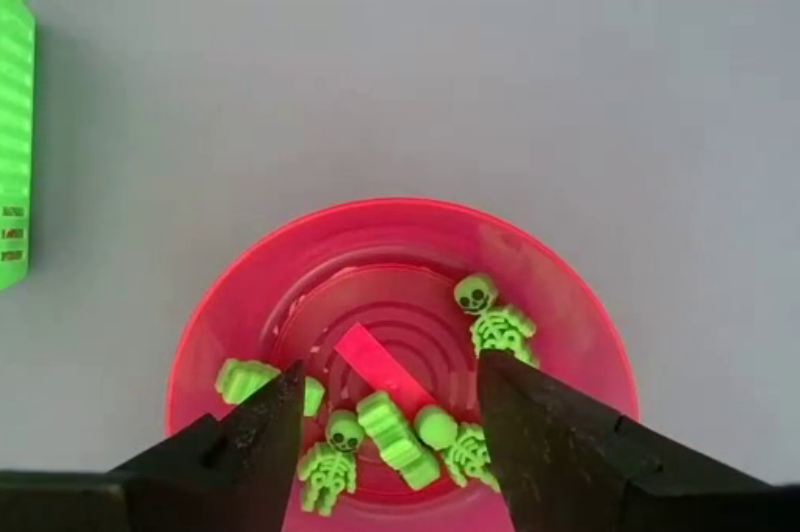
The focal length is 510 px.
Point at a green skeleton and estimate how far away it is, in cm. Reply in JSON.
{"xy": [326, 468], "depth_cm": 16.1}
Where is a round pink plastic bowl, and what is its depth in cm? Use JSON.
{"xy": [365, 263], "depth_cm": 16.3}
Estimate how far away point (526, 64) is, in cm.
16.0
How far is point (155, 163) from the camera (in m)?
0.17
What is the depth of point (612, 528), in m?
0.06
